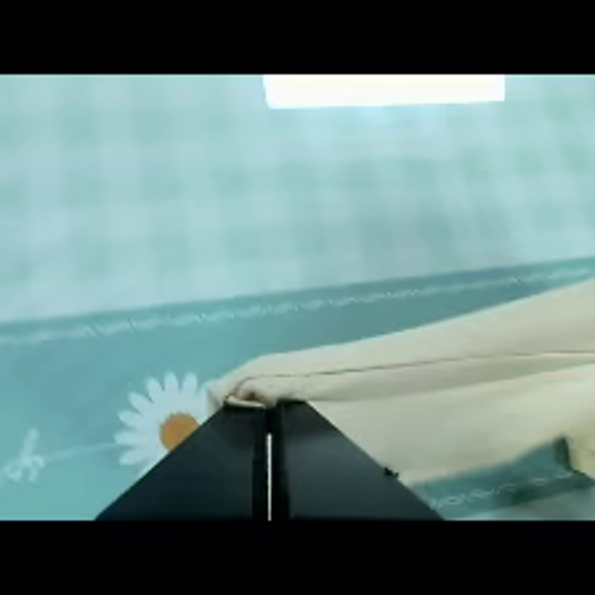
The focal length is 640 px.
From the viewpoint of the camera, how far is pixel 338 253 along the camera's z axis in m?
0.70

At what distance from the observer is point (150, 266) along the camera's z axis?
2.125ft

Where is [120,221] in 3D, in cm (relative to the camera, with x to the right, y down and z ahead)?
(-16.1, -8.9, 65.7)

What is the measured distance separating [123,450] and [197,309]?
0.15 metres

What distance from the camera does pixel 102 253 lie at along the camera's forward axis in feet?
2.10

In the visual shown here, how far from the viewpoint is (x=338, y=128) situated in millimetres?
761

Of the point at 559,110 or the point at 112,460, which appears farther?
the point at 559,110

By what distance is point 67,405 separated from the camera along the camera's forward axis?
0.58 m

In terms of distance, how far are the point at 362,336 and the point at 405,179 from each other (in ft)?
0.68

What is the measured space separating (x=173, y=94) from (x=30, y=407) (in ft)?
1.25

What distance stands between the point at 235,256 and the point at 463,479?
331 mm

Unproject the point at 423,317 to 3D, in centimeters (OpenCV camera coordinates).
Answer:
(16.2, 1.1, 70.5)

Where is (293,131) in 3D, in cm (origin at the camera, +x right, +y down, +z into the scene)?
(1.9, -20.6, 74.5)

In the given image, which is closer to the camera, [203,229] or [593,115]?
[203,229]

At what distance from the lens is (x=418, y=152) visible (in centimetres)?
77.6

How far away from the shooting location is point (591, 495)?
2.260 feet

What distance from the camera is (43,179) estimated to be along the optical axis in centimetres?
65.4

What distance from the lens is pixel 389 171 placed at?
757mm

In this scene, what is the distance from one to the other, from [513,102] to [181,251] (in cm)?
49.4

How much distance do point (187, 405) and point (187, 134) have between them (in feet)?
1.00

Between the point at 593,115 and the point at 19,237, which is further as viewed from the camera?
the point at 593,115
